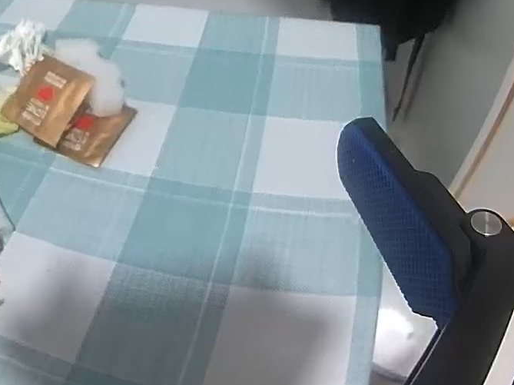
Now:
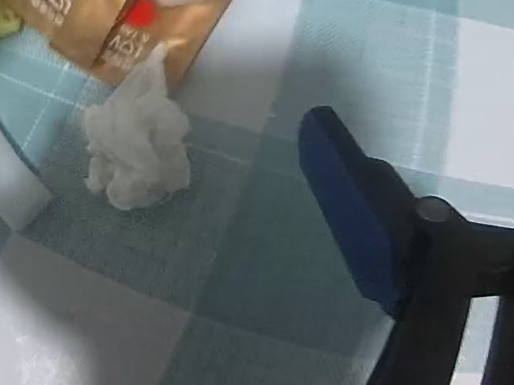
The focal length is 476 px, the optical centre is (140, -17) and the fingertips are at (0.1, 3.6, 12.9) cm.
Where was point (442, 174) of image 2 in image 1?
[252, 191]
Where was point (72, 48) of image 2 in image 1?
[46, 138]
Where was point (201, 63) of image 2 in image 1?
[117, 146]
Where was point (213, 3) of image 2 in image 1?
[124, 116]
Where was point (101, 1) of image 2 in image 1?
[62, 112]
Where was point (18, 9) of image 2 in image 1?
[14, 119]
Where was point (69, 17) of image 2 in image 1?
[44, 121]
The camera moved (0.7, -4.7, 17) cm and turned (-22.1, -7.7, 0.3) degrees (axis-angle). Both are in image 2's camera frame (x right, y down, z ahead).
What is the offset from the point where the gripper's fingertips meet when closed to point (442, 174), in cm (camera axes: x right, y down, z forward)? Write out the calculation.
Match in image 1: (252, 191)
Lens distortion: noticeable, but triangulation still works here
Without the rotation = (252, 191) rotated by (22.1, 7.7, -0.3) degrees = (310, -1)
Parallax in y = -1 - 174 = -175 px
Pixels from centre = -1 - (-17) = 16 px
Depth = (focal length · move down - pixels from centre · move ahead) / parallax = (476 · (-4.7) - 16 · 17) / (-175) = (-2237.2 - 272) / (-175) = -2509.2 / (-175) = 14.3 cm
Right of the camera ≈ 11.5 cm
Down from the camera ≈ 7.2 cm
From the fingertips = (right, down, depth) - fingertips = (11.5, 7.2, 14.3) - (0.1, 3.6, 12.9) = (11.4, 3.6, 1.4) cm
Would closing now pinch that exact spot? no
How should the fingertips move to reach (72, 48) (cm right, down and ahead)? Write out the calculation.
Match in image 1: (46, 138)
Lens distortion: too large to triangulate
Depth ≈ 19.5 cm
Right of the camera = (x - centre x) · depth / focal length = (72 - 140) · 19.5 / 476 = -2.8 cm
Down from the camera = (y - centre y) · depth / focal length = (48 - (-17)) · 19.5 / 476 = 2.7 cm
From the fingertips = (right, down, depth) - fingertips = (-2.8, 2.7, 19.5) - (0.1, 3.6, 12.9) = (-2.9, -0.9, 6.6) cm
Would closing now pinch that exact spot? no
